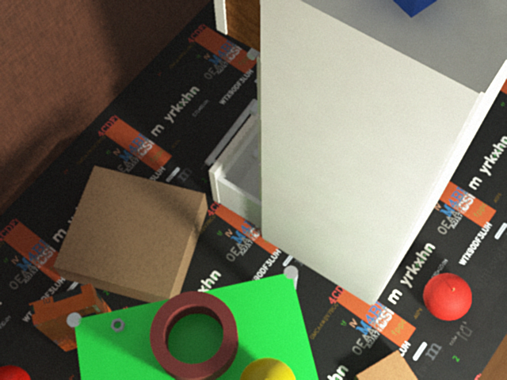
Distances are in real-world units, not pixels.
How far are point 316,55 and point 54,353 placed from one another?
0.74 meters

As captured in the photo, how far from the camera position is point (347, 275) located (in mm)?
1162

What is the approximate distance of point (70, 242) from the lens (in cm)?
119.7

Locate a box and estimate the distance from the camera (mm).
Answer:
[132, 236], 1200 mm

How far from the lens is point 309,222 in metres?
1.07

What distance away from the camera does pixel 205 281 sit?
1.24 meters

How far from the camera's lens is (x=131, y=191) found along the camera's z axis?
1.23m

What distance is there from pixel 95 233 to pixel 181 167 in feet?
0.70

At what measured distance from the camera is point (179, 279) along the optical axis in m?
1.20

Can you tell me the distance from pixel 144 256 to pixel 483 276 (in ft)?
1.88

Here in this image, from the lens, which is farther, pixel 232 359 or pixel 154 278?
pixel 154 278

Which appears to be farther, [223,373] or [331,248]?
[331,248]

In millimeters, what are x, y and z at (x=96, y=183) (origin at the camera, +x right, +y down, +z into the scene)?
(-269, -12, 1241)

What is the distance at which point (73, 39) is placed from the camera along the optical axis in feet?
3.83

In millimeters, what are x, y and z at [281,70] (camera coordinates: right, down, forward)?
(30, -125, 763)

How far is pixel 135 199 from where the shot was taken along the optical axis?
1.23 m

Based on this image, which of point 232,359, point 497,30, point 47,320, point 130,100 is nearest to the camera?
point 497,30

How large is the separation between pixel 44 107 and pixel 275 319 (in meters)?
0.55
